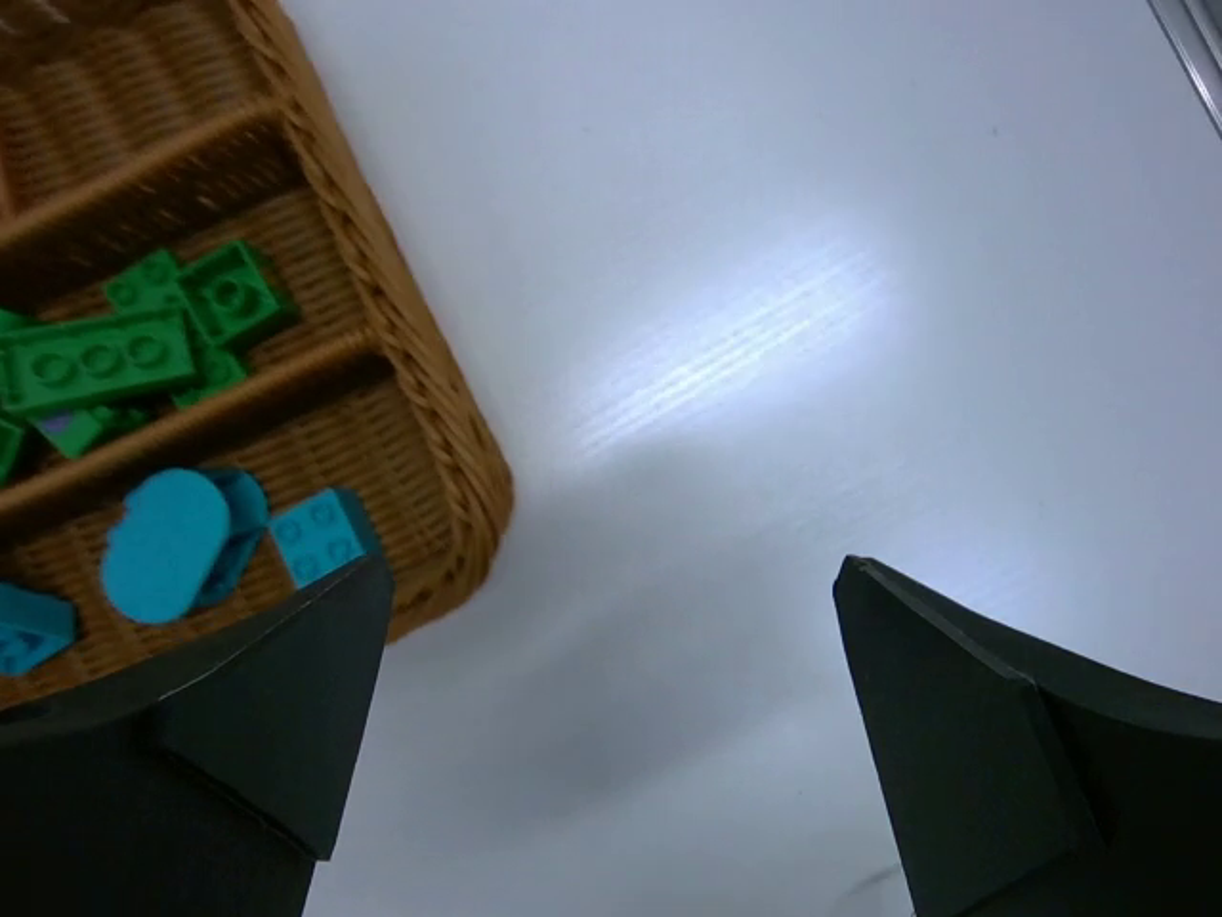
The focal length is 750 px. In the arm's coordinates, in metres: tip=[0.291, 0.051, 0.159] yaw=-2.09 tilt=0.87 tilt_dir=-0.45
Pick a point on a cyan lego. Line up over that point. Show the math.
Cyan lego: at (325, 533)
Spot straight below the gripper: (646, 522)
Error right in the image ≈ -0.126 m
Error up in the image ≈ -0.003 m
Image right, in the arm's axes = (cos(yaw), sin(yaw)) = (cos(-2.09), sin(-2.09)) = (-0.496, -0.868)
Image up, in the arm's axes = (-sin(yaw), cos(yaw)) = (0.868, -0.496)
Move = error right × image right + error up × image up = -0.126 × (-0.496, -0.868) + (-0.003) × (0.868, -0.496) = (0.060, 0.111) m
New position = tip + move = (0.291, 0.051) + (0.060, 0.111) = (0.351, 0.162) m
Distance to move = √(0.060² + 0.111²) = 0.126 m
Already lined up (within 0.02 m)? 0.126 ≥ 0.02, so no
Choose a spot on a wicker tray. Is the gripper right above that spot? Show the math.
Wicker tray: at (193, 81)
Spot straight below the gripper: (646, 522)
Error right in the image ≈ -0.187 m
Error up in the image ≈ 0.187 m
Image right, in the arm's axes = (cos(yaw), sin(yaw)) = (cos(-2.09), sin(-2.09)) = (-0.496, -0.868)
Image up, in the arm's axes = (-sin(yaw), cos(yaw)) = (0.868, -0.496)
Move = error right × image right + error up × image up = -0.187 × (-0.496, -0.868) + 0.187 × (0.868, -0.496) = (0.255, 0.070) m
New position = tip + move = (0.291, 0.051) + (0.255, 0.070) = (0.546, 0.121) m
Distance to move = √(0.255² + 0.070²) = 0.264 m
Lined up (within 0.02 m)? 0.264 ≥ 0.02, so no
